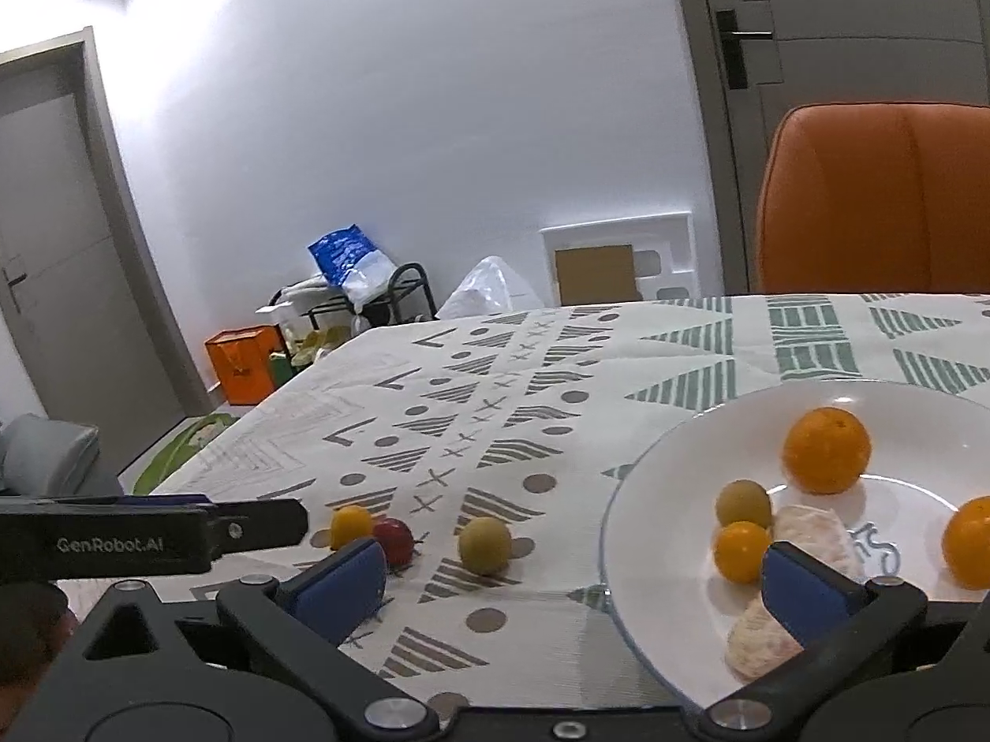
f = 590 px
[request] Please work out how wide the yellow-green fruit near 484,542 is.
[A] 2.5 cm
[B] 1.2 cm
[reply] A
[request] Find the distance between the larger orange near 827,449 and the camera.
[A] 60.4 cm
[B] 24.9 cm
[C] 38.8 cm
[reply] B
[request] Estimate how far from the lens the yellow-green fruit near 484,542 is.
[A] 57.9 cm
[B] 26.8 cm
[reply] B
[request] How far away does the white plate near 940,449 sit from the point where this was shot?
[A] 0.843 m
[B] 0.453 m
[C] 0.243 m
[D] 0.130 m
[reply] C
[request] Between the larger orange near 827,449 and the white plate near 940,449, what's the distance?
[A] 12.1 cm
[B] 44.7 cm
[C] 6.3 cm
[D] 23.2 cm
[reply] C
